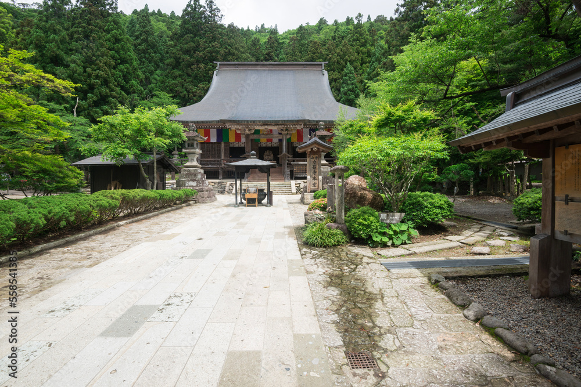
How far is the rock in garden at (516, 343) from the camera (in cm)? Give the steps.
Endpoints: (495, 328), (535, 353)
Actual size ≈ 39.4 cm
Apparent size = √((535 - 495)² + (353 - 328)²) = 47 px
Focal length ≈ 260 px
Depth = focal length × actual size / apparent size = 260 × 39.4 / 47 = 218.0 cm
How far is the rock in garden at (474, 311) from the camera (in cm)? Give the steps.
Endpoints: (466, 318), (482, 306)
Actual size ≈ 20.3 cm
Apparent size = √((482 - 466)² + (318 - 306)²) = 20 px
Depth = focal length × actual size / apparent size = 260 × 20.3 / 20 = 263.9 cm
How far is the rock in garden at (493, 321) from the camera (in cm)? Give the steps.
Endpoints: (482, 319), (508, 328)
Actual size ≈ 26.2 cm
Apparent size = √((508 - 482)² + (328 - 319)²) = 28 px
Depth = focal length × actual size / apparent size = 260 × 26.2 / 28 = 243.3 cm
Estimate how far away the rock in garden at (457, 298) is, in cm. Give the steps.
Endpoints: (448, 288), (467, 305)
Actual size ≈ 29.6 cm
Apparent size = √((467 - 448)² + (305 - 288)²) = 25 px
Depth = focal length × actual size / apparent size = 260 × 29.6 / 25 = 307.8 cm
